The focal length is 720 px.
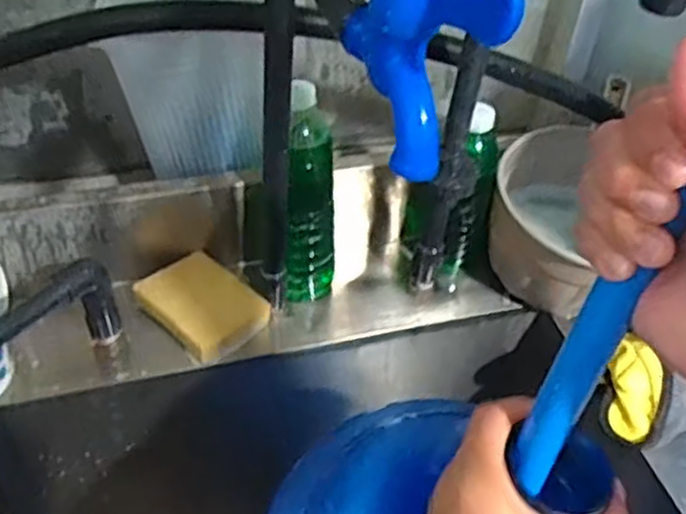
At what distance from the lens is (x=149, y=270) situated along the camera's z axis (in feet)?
2.324

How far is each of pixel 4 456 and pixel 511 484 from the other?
1.519 ft

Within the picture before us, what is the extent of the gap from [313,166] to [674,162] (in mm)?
383

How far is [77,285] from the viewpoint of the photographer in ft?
1.851

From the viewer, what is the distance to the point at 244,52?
56.5cm

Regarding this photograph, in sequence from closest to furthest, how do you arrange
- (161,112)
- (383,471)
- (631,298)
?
(631,298) < (383,471) < (161,112)

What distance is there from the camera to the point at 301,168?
60.2cm

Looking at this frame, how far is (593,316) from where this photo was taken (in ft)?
0.983

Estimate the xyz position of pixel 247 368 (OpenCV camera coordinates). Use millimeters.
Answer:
(-88, 104, 665)

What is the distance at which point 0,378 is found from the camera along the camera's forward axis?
0.574 metres

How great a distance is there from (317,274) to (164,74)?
226 millimetres

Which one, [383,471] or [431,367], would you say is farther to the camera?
[431,367]

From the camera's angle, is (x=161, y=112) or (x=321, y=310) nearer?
(x=161, y=112)

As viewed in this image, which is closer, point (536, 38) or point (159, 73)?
point (159, 73)

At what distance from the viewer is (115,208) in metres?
0.624

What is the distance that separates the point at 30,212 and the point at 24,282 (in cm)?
7.7

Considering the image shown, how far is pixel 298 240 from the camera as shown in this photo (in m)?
0.635

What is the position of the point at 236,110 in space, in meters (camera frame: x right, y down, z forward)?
(-0.090, -0.124, 0.605)

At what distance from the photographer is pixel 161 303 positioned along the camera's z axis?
24.64 inches

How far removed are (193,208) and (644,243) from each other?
456mm

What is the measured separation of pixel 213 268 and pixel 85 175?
0.636 feet

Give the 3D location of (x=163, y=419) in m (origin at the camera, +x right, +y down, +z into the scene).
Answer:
(-0.162, 0.147, 0.648)

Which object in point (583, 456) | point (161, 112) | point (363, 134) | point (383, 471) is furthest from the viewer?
point (363, 134)
